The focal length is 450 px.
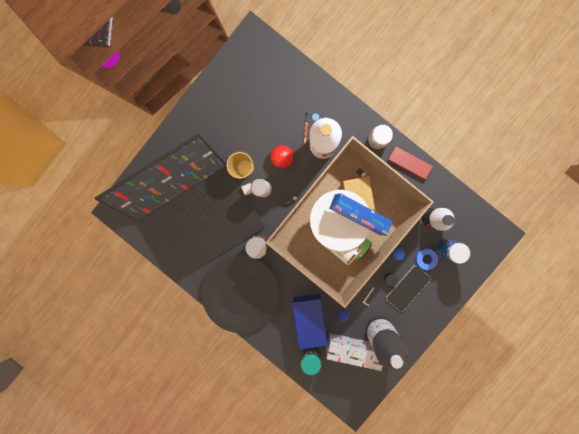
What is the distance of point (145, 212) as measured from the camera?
57.83 inches

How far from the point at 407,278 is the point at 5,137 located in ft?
5.812

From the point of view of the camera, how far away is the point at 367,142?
145.9cm

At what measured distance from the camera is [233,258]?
4.833 feet

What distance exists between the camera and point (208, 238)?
148.2 centimetres

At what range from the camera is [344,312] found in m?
1.443

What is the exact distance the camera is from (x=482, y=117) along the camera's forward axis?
2.271 meters

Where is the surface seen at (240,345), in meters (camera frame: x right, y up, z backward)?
(-0.260, -0.680, -2.367)

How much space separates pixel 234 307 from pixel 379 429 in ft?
4.409

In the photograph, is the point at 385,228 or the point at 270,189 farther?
the point at 270,189

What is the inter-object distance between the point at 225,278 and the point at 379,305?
515 mm

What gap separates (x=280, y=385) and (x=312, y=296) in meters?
1.108

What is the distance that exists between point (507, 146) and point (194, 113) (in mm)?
1624

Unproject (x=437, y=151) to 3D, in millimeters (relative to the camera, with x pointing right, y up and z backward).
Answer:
(754, 334, -2287)

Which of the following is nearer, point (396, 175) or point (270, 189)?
point (396, 175)

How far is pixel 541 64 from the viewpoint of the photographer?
2.250m

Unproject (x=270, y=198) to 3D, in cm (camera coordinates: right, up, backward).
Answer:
(-6.4, 6.1, -148.0)

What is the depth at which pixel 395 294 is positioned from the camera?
146.1 centimetres

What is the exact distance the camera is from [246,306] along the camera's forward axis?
1.491 meters

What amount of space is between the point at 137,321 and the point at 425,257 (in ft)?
5.313

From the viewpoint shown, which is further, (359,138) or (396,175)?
(359,138)
